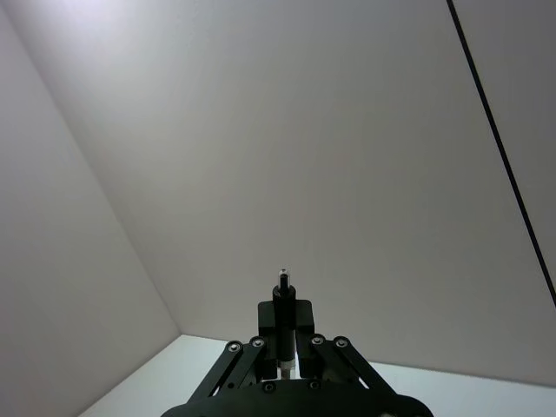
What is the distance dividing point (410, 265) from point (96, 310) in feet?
2.536

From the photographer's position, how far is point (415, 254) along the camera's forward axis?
439 millimetres

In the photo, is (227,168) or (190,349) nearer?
(227,168)

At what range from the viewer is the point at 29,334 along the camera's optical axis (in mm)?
763

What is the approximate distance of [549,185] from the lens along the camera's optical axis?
1.047 feet

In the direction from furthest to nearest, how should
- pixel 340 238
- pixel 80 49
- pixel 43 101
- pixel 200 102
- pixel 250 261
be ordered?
pixel 43 101, pixel 80 49, pixel 250 261, pixel 200 102, pixel 340 238

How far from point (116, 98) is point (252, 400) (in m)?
0.752

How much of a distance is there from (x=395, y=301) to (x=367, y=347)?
0.122 meters

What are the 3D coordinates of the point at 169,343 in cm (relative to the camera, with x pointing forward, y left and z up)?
(96.5, 30.0, -38.2)

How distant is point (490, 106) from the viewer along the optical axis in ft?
1.059

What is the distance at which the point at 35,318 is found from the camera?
30.42 inches

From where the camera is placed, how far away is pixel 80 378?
32.10 inches

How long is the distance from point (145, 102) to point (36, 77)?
1.318 feet

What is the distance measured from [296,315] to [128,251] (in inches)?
34.37

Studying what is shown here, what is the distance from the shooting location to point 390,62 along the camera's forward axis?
36.4cm

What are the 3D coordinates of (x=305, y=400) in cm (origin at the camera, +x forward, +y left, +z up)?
(10.7, -0.9, -6.0)

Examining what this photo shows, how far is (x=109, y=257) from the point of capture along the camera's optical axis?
89.6 cm

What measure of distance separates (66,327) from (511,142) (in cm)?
94.0

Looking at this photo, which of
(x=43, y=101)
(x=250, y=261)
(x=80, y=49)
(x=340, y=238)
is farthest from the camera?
(x=43, y=101)

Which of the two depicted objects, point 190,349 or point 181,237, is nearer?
point 181,237

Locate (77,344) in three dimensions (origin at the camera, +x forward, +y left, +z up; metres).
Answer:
(0.821, 0.479, -0.329)

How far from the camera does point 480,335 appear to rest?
1.403 feet
